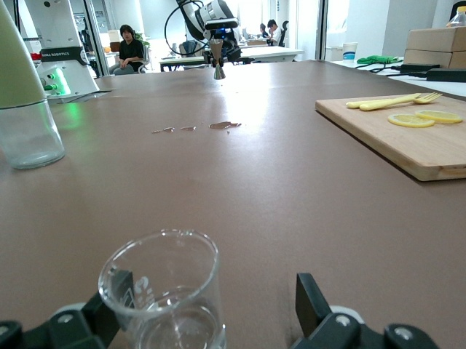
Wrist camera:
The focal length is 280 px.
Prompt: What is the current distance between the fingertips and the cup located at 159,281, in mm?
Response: 38 mm.

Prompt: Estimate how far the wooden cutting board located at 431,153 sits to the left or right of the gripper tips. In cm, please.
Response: Roughly 22.6 cm to the right for the wooden cutting board located at 431,153.

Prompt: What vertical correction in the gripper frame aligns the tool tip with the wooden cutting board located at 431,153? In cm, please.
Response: The up/down offset of the wooden cutting board located at 431,153 from the tool axis, in the gripper frame, is 6.8 cm up.

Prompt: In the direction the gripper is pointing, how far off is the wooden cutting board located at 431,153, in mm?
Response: Estimated 146 mm.

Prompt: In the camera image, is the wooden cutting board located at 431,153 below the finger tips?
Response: No.

